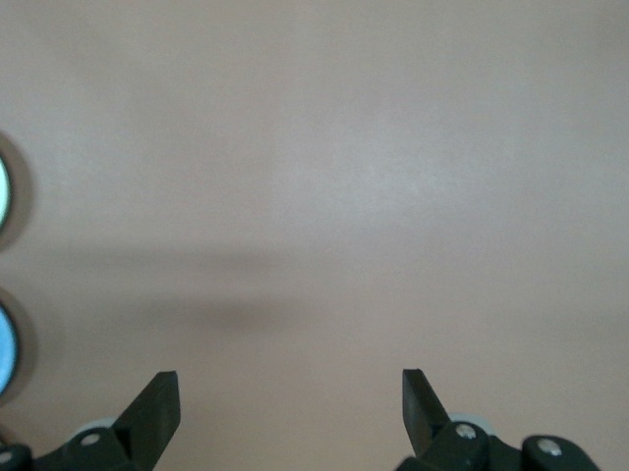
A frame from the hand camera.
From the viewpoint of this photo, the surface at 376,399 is 22 in away.
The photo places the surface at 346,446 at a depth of 22 in.
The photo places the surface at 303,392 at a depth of 21 in.
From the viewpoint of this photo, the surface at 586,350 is 22 in away.
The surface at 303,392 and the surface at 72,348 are 13 in apart.
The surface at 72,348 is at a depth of 21 in.
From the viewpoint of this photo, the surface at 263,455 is 22 in away.
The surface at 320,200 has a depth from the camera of 21 in.
